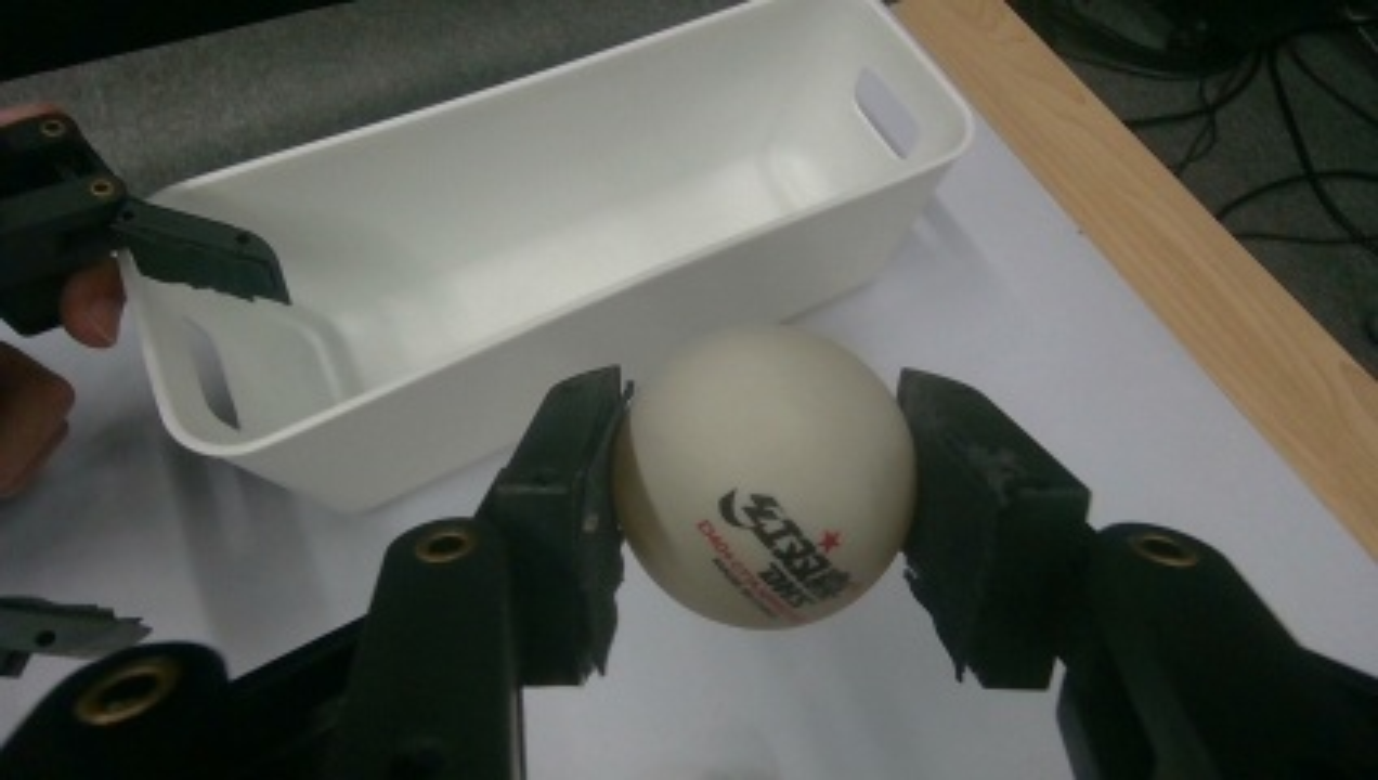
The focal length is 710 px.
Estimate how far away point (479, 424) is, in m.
0.250
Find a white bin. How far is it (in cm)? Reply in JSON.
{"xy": [554, 212], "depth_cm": 31.6}
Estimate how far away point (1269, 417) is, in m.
0.343
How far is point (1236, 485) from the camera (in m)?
0.307
